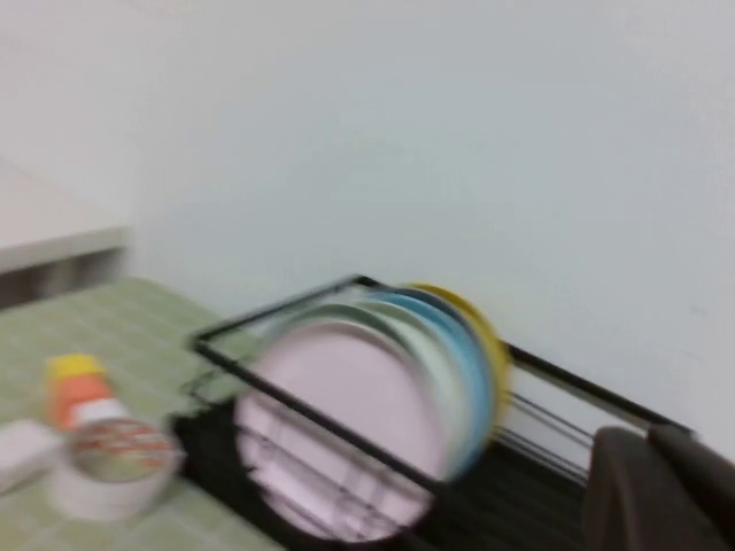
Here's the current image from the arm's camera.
### What's the range from the camera to the point at (366, 520)?
559 mm

### Check which of the point at (30, 308) and the point at (376, 470) is farther from the camera.
The point at (30, 308)

### Give the 3D distance separating the point at (467, 129) and the point at (30, 308).
515 mm

### i need the depth for the point at (467, 129)
698 mm

